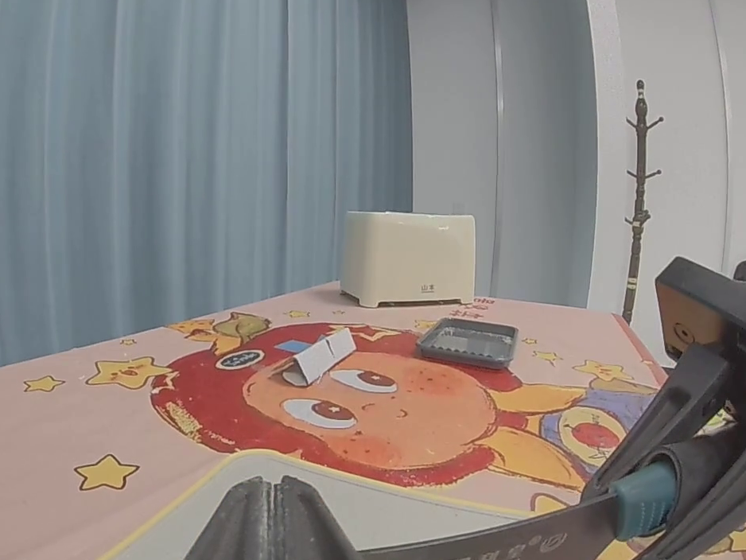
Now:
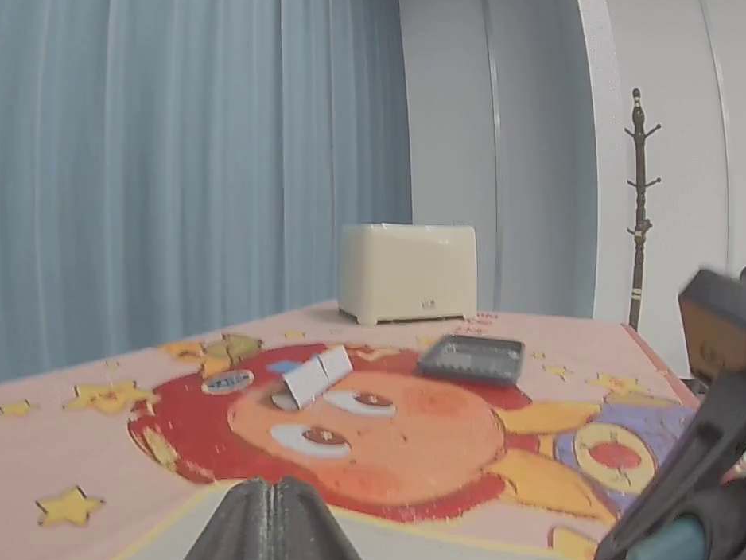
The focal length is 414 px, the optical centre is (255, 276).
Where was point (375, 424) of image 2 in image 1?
[378, 400]
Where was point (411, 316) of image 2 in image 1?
[411, 299]
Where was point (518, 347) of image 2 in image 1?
[511, 332]
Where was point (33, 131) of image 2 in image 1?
[42, 112]
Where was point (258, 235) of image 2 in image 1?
[261, 216]
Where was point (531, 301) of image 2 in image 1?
[528, 286]
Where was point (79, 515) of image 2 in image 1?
[117, 480]
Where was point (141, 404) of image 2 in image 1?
[160, 379]
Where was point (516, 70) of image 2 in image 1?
[521, 56]
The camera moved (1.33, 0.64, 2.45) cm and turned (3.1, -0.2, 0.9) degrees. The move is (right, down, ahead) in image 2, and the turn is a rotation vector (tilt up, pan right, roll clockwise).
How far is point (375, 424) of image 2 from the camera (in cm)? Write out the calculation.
Match in image 1: (378, 400)
Lens distortion: too large to triangulate
Depth: about 30.0 cm
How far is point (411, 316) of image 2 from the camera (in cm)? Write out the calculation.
Match in image 1: (411, 299)
Lens distortion: small
With the camera's turn undone = (411, 299) rotated by (-3.1, 0.2, -0.9) degrees = (414, 319)
Parallax in x = 414 - 411 = 3 px, too small to triangulate
Depth: about 64.4 cm
